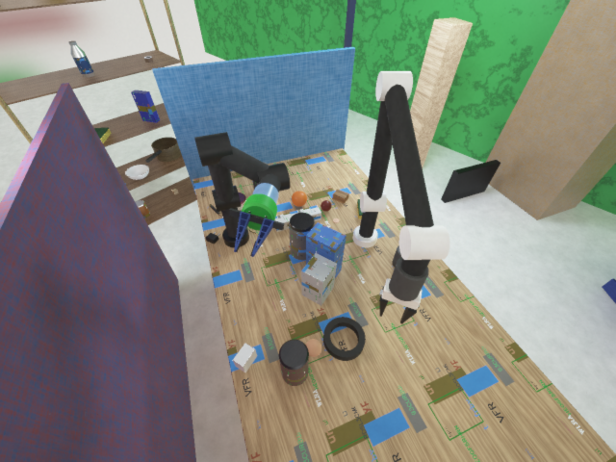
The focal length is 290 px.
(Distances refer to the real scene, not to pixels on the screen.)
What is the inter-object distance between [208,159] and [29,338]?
1.462 feet

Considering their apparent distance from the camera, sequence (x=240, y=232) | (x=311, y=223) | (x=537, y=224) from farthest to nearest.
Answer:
1. (x=537, y=224)
2. (x=311, y=223)
3. (x=240, y=232)

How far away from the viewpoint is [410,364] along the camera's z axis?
0.738 meters

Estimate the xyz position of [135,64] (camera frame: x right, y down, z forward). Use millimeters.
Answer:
(-935, -898, 1569)

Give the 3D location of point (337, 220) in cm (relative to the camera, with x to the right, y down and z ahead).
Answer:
(11.1, -3.8, 109.4)

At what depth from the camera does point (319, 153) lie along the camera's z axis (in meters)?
1.422

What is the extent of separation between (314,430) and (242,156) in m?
0.639

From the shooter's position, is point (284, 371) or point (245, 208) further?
point (284, 371)

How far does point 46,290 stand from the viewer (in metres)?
0.541

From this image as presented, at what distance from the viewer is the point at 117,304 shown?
820 mm

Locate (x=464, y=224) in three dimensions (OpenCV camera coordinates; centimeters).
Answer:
(109.3, -4.4, 202.6)

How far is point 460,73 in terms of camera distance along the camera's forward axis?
234.0 centimetres

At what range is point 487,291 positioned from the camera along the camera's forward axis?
5.433 feet

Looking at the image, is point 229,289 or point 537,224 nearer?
point 229,289

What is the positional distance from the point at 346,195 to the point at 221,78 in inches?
24.77

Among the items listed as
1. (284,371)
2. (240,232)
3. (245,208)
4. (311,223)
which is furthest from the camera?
(311,223)

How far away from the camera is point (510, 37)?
201.3cm

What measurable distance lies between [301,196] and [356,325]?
0.531 meters

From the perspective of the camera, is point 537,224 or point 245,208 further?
point 537,224

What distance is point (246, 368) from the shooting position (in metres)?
0.715

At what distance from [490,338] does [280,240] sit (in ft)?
2.262

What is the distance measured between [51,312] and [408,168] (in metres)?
0.730

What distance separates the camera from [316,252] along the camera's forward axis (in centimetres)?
84.4
